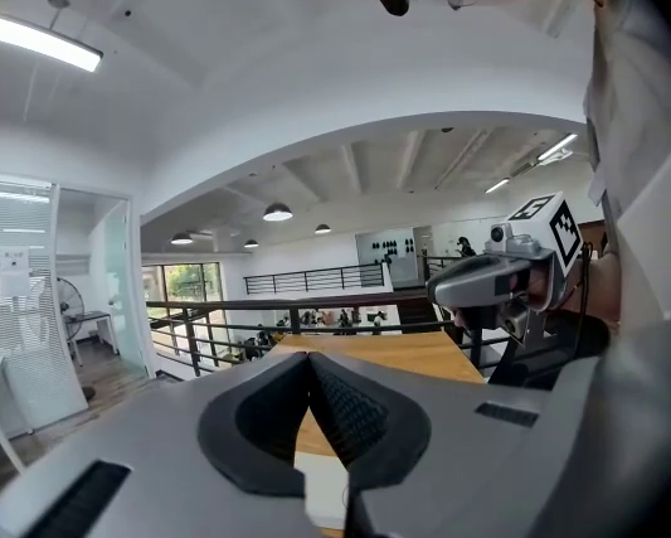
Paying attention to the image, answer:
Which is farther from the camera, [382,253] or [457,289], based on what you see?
[382,253]

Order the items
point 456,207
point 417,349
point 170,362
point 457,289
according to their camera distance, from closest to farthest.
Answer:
point 457,289, point 417,349, point 170,362, point 456,207

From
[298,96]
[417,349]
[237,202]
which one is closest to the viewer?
[417,349]

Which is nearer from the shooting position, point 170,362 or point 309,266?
point 170,362

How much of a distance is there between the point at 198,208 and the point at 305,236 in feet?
11.675

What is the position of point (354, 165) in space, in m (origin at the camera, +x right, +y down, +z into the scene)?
(0.510, -2.495, 4.249)

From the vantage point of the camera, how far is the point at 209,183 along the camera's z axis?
55.35 inches

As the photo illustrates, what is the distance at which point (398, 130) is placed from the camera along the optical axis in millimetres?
1150

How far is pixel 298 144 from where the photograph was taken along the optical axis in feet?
3.875

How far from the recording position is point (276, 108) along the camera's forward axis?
118.1 cm

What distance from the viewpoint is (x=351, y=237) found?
6.611 metres

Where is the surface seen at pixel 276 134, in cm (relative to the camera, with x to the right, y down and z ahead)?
(-42.4, -102.9, 119.3)

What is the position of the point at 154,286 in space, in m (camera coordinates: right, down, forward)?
(-5.118, 0.583, 3.956)

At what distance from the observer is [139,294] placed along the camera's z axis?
5.015ft

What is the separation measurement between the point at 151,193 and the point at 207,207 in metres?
3.219

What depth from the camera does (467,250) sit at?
4.561 m

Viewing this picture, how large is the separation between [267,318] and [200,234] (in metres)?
3.906

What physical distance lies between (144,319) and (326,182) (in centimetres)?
500.5

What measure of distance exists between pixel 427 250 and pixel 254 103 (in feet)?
20.511

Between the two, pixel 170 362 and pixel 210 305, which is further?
pixel 170 362

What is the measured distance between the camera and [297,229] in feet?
21.298

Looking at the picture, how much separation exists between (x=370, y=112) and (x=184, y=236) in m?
4.508

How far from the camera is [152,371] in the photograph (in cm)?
155.1
